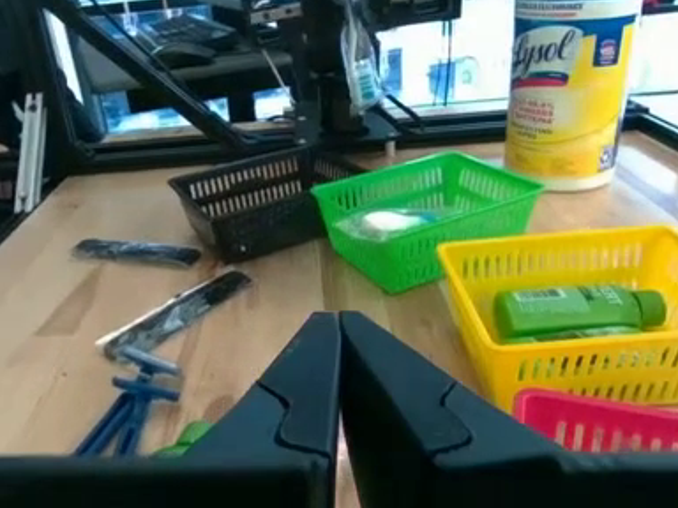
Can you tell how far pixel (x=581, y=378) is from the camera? Maybe 30 centimeters.
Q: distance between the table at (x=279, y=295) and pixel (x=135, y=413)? It comes to 15 centimeters.
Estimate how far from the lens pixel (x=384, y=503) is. Depth: 8 centimeters.
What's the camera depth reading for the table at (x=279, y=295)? Roughly 44 centimeters.
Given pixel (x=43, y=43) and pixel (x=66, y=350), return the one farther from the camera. My answer is pixel (x=43, y=43).
